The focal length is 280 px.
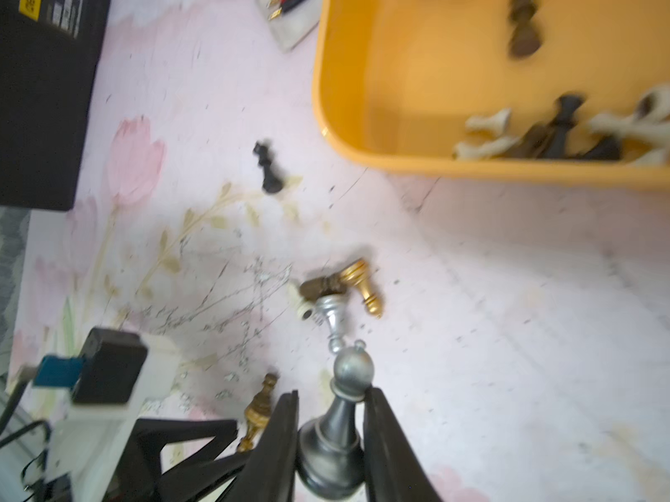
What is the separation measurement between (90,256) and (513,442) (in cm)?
49.1

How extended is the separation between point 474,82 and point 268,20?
0.19m

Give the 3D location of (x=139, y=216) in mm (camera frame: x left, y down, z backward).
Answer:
(237, -40, -331)

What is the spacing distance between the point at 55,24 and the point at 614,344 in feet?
1.97

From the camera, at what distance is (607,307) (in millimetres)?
166

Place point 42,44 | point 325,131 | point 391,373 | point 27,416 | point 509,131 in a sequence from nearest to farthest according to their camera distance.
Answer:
1. point 325,131
2. point 509,131
3. point 391,373
4. point 42,44
5. point 27,416

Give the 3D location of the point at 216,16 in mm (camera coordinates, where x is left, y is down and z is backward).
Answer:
(127, -234, -292)

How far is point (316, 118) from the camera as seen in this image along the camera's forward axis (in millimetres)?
167

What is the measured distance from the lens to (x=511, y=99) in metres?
0.18

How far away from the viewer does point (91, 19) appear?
13.85 inches

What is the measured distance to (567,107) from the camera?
0.17m

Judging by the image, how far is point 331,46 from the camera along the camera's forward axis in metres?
0.17

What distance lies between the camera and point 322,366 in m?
0.23

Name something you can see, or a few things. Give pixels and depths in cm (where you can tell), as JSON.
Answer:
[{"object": "storage box", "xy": [407, 162]}, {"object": "silver pawn", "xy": [336, 429], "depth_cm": 8.2}]

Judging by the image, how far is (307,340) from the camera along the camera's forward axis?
0.784 ft

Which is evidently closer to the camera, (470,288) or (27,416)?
(470,288)

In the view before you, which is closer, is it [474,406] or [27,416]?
[474,406]

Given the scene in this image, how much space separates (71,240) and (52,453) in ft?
1.13
